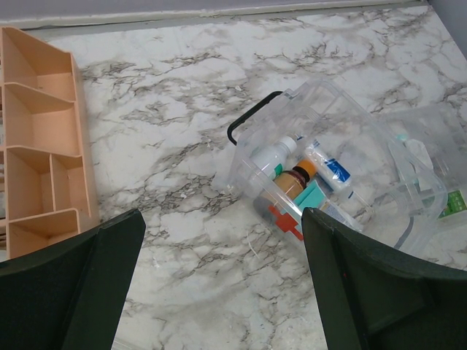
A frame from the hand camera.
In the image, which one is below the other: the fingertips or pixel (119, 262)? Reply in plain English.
Pixel (119, 262) appears below the fingertips in the image.
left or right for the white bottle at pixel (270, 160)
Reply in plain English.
Should be right.
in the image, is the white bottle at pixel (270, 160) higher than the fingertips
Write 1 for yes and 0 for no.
1.
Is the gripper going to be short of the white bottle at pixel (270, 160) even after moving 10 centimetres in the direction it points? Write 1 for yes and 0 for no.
1
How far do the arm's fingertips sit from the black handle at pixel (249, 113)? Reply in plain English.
I estimate 24.1 centimetres.
